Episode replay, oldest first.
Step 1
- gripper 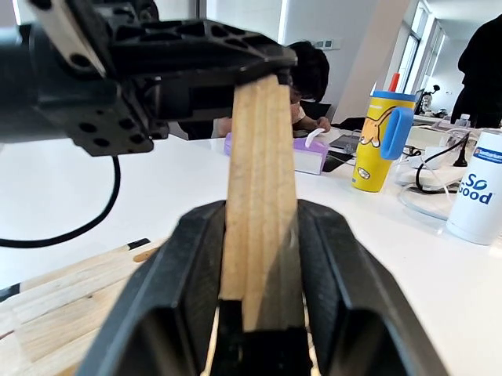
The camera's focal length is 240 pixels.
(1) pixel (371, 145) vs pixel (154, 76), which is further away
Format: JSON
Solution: {"estimate": "pixel (371, 145)"}
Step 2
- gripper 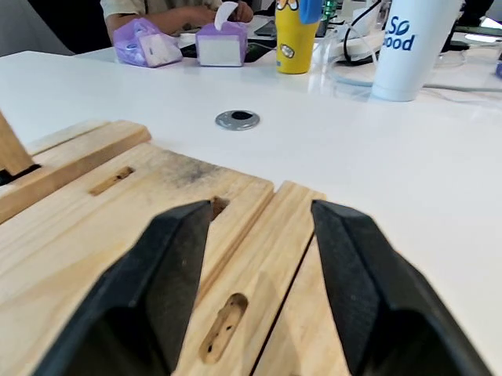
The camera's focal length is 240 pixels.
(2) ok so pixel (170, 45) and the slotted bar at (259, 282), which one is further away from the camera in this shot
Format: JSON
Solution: {"estimate": "pixel (170, 45)"}
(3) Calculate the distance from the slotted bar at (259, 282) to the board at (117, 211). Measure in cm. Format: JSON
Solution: {"estimate_cm": 10.4}
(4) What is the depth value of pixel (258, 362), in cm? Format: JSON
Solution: {"estimate_cm": 9.6}
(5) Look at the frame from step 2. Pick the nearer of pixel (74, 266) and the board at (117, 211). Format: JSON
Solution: {"estimate": "pixel (74, 266)"}
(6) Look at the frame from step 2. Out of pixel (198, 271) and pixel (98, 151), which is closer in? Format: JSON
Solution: {"estimate": "pixel (198, 271)"}
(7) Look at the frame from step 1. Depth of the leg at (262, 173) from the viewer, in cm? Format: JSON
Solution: {"estimate_cm": 10.0}
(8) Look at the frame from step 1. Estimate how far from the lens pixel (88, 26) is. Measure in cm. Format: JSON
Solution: {"estimate_cm": 9.5}
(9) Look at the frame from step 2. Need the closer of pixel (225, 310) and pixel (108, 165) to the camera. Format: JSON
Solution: {"estimate": "pixel (225, 310)"}
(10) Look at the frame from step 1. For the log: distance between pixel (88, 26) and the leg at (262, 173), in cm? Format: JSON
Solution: {"estimate_cm": 9.2}
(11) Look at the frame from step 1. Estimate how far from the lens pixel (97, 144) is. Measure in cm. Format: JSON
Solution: {"estimate_cm": 12.6}
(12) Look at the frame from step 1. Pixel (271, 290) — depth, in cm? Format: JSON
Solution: {"estimate_cm": 7.8}
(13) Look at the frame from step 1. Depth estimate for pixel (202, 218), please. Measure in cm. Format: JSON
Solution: {"estimate_cm": 7.3}
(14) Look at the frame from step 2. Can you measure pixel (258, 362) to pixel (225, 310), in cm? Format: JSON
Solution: {"estimate_cm": 2.6}
